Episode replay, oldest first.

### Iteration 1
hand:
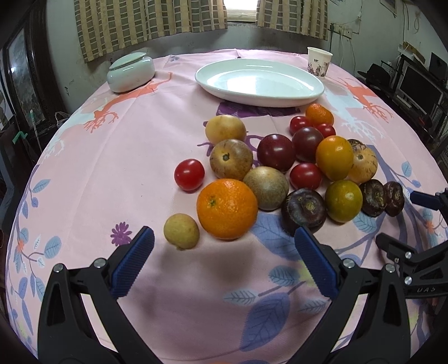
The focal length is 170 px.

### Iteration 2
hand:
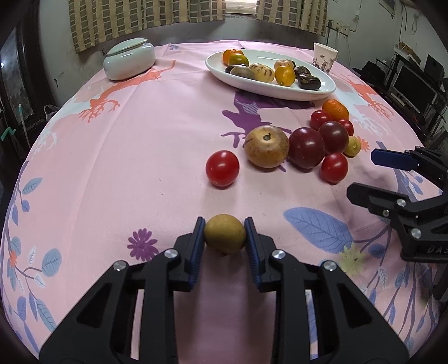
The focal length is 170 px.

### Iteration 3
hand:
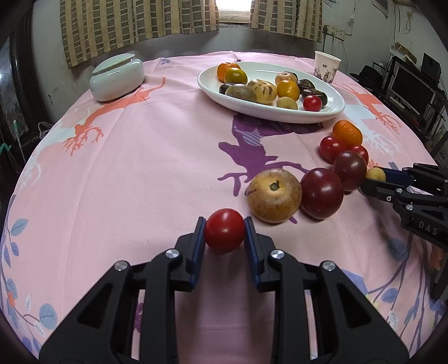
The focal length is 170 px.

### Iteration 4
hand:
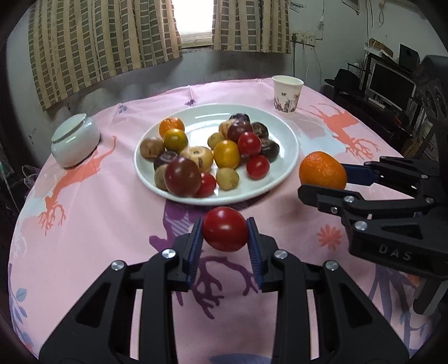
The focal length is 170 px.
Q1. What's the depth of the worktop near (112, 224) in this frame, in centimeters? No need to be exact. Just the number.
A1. 19

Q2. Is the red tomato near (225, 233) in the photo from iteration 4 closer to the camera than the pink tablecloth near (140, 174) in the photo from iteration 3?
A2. Yes

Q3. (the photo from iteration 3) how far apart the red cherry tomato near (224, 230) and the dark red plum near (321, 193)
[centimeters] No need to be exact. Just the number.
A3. 7

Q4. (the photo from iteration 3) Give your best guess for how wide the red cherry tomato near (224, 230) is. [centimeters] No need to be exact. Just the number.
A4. 3

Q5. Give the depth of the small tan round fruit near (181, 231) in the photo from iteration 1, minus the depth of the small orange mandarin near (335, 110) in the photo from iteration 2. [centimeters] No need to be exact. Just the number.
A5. -7

